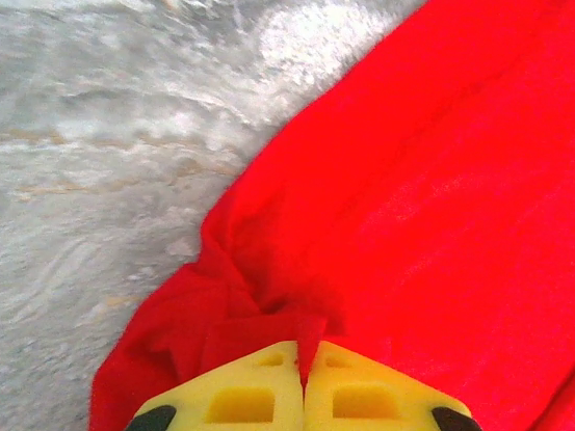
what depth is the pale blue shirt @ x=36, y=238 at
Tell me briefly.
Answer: I can't answer that: there isn't a pale blue shirt in the photo.
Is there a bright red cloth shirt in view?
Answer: yes
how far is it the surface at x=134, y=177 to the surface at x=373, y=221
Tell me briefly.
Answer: Approximately 10.5 cm.
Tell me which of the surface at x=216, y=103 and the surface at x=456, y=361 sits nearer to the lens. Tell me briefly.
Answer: I'd say the surface at x=216, y=103.
